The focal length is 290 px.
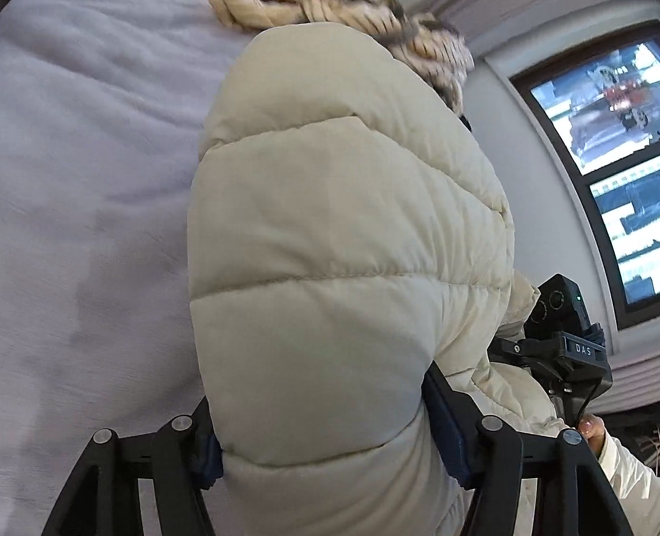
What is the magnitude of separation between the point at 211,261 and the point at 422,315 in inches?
2.72

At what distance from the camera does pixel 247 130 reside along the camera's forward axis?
8.2cm

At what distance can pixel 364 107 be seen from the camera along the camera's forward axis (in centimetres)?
8.5

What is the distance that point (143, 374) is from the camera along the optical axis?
0.132m

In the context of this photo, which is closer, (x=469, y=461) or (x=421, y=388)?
(x=469, y=461)

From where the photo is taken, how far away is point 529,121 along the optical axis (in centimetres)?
93.8

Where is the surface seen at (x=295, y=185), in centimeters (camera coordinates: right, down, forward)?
(-1.0, -2.3, 7.9)

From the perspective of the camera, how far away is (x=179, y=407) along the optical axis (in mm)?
141

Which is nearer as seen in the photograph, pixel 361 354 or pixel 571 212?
pixel 361 354

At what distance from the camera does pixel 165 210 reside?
176mm

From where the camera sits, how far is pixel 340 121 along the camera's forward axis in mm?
81

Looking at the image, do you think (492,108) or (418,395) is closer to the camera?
(418,395)

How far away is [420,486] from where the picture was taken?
0.261ft

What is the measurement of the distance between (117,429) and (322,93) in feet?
0.597

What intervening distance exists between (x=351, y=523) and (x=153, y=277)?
0.166 meters

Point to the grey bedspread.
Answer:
(74, 202)

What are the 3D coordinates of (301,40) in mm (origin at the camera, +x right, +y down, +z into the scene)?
(-11, -84, 84)

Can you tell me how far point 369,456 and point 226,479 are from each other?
1.96 inches

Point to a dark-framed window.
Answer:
(618, 154)

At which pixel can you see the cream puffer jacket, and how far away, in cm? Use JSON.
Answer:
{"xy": [348, 249], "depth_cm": 8.0}
